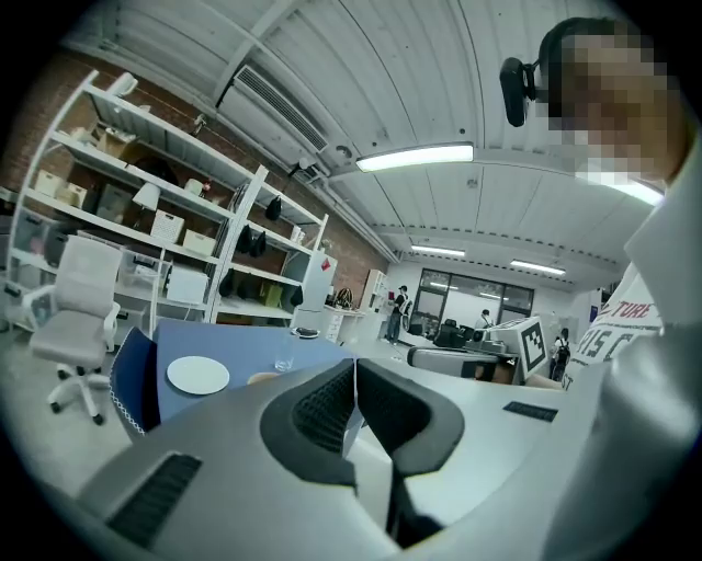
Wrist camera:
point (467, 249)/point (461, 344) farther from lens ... point (467, 249)
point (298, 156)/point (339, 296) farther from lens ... point (339, 296)
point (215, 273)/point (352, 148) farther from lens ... point (352, 148)
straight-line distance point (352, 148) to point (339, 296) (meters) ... 2.44
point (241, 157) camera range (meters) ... 1.54
